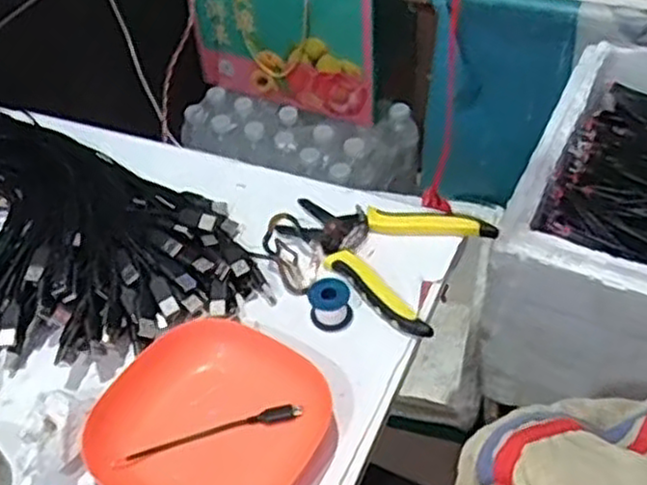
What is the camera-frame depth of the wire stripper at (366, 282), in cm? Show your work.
Edges: (264, 237), (433, 334)
Actual size across the line of sight ~ 15.3 cm
Size in pixels = sqrt((433 - 264)**2 + (334 - 237)**2) = 195 px
Focal length ~ 750 px
Depth = focal length * actual size / size in pixels = 750 * 15.3 / 195 = 58.8 cm
